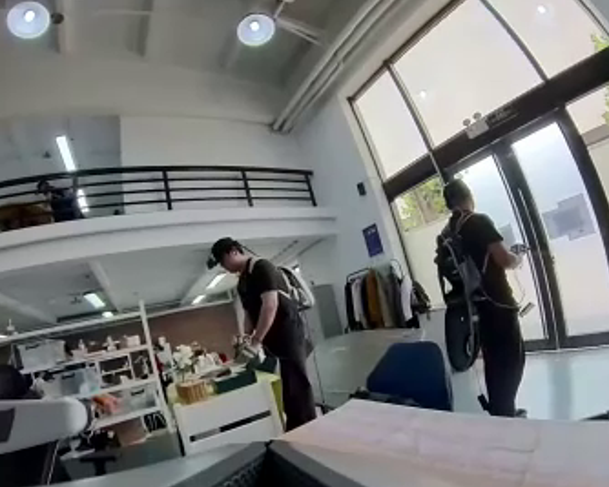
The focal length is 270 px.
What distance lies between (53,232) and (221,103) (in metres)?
3.649

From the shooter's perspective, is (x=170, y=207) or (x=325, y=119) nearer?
(x=170, y=207)

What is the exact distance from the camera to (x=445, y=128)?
355.9 centimetres

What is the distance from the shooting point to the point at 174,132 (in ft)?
14.392

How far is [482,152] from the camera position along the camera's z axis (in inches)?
123.27

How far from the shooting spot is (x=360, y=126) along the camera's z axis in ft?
15.381

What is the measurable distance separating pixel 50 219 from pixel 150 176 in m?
1.639

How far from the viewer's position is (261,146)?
5.143 metres

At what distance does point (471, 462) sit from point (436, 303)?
3.692 m

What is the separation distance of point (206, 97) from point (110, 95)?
65.91 inches

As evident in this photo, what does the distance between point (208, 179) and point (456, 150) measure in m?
3.499

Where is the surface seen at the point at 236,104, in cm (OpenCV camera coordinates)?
(-122.3, -266.5, 505.7)

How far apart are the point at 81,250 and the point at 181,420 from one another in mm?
3073

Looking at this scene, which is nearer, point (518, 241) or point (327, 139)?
point (518, 241)

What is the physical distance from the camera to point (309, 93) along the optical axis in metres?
4.770

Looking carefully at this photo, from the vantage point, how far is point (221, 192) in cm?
427.0

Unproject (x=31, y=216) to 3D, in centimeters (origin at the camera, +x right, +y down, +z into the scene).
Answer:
(-384.6, -62.5, 293.9)

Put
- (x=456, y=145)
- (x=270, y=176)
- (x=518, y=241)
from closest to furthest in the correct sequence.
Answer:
1. (x=518, y=241)
2. (x=456, y=145)
3. (x=270, y=176)

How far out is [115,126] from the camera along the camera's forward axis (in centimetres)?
439.3

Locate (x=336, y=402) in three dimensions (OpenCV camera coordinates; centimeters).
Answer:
(45.2, 199.5, 312.5)

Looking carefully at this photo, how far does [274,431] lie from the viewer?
2.760 feet

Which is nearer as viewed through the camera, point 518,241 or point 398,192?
point 518,241

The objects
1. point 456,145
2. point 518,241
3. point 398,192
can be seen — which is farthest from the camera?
point 398,192
